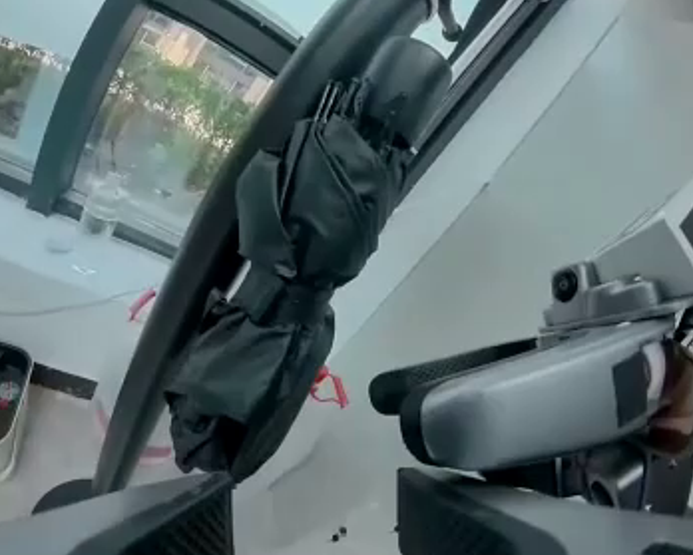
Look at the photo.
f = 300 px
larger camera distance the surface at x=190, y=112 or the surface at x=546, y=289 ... The surface at x=190, y=112.
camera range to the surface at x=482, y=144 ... 31.8 inches.
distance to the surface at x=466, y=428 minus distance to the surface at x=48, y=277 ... -15.3 inches.
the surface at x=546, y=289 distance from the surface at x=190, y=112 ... 36.5 inches.
